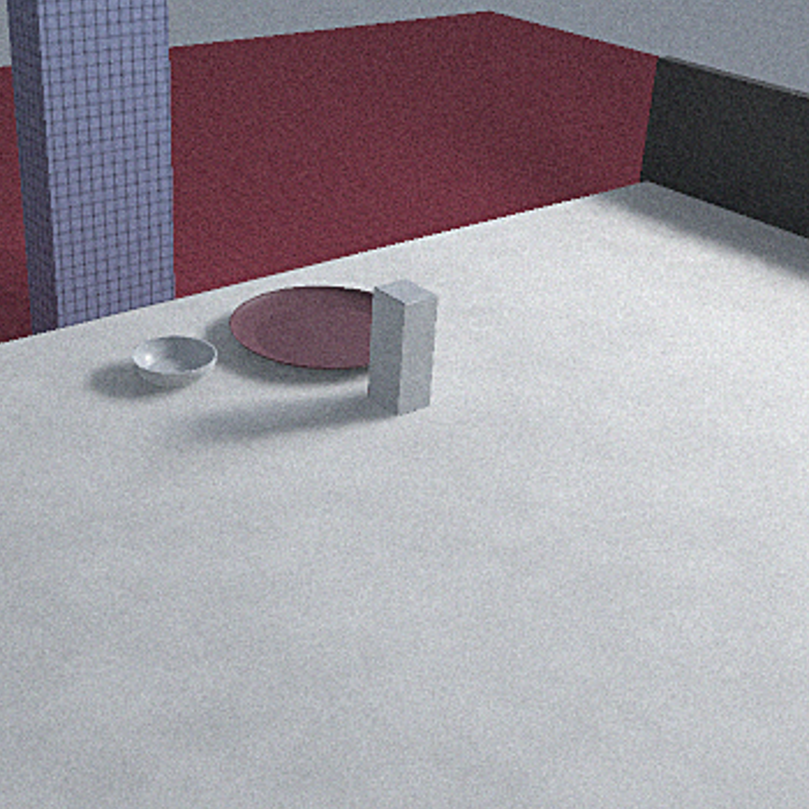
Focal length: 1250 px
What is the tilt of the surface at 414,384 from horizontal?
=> 90°.
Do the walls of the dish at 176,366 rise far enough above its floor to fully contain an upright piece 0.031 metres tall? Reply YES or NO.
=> NO.
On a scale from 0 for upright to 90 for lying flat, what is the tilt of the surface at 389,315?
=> 0°.
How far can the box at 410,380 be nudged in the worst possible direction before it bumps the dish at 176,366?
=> 0.123 metres.
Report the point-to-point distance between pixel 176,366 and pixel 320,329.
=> 0.139 metres.
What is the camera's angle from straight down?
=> 61°.
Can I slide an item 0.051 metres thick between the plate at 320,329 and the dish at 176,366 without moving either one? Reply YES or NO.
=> NO.
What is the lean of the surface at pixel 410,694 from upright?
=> 90°.
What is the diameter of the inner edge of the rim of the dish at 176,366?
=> 0.065 metres.
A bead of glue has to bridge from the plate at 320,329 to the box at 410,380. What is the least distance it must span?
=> 0.022 metres.
